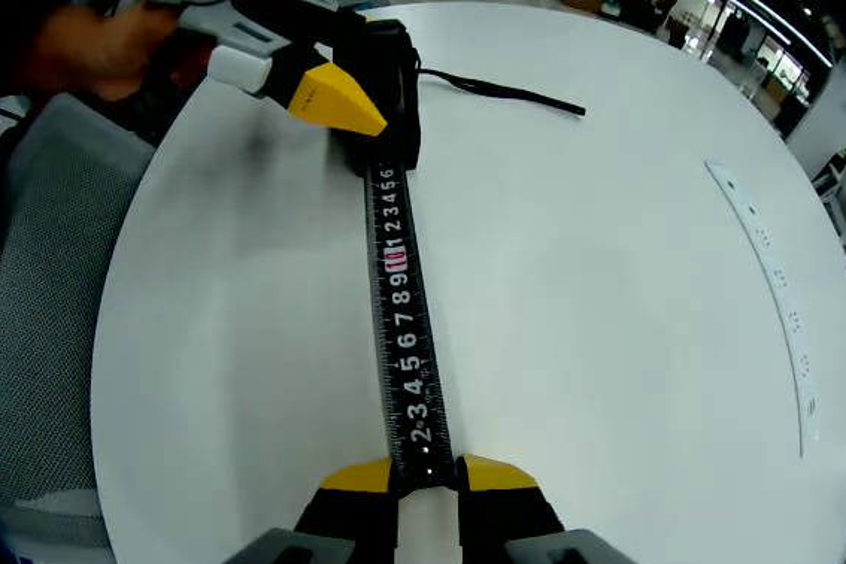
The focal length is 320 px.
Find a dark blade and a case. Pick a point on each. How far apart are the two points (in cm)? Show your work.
Dark blade: at (403, 330), depth ≈ 12.7 cm
Case: at (385, 82), depth ≈ 13.0 cm
Gap in the image plane ≈ 12.5 cm
Depth gap = 13.0 - 12.7 = 0.3 cm
Distance = √(gap in the image plane² + depth gap²) = √(12.5² + 0.3²) = 12.5 cm
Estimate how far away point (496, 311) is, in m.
0.148
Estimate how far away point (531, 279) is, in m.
0.153
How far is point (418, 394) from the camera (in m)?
0.117
